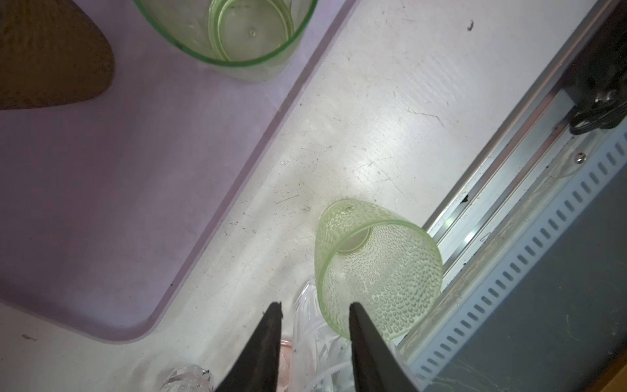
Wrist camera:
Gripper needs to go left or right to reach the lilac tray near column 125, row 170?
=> left
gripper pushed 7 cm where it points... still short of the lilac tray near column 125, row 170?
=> Yes
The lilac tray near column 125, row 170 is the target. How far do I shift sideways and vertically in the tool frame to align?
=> Left by 13.7 cm and up by 3.0 cm
